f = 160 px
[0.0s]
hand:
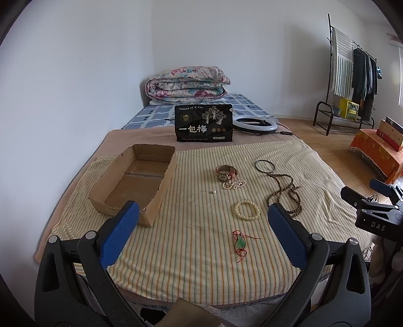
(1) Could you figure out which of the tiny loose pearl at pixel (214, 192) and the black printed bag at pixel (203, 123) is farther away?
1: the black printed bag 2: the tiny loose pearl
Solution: 1
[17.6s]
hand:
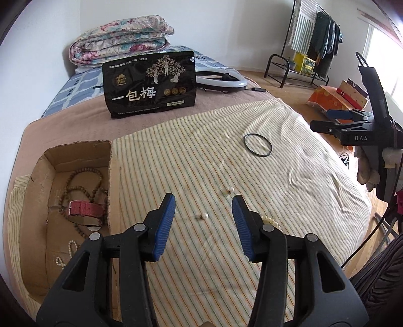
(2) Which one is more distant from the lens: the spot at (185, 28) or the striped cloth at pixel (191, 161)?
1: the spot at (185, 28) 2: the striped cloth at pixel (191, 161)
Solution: 1
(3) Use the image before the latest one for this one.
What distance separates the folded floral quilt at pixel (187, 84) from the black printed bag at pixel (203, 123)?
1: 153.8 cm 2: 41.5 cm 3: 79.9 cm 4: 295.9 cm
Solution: 3
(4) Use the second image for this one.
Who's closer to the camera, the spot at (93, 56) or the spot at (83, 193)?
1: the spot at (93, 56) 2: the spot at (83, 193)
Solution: 2
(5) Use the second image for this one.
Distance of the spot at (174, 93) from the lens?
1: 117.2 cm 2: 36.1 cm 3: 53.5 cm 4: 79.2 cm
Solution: 2
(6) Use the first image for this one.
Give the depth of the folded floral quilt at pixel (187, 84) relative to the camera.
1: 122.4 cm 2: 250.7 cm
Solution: 1
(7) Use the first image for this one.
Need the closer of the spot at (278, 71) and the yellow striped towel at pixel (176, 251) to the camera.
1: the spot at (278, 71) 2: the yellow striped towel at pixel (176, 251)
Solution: 2
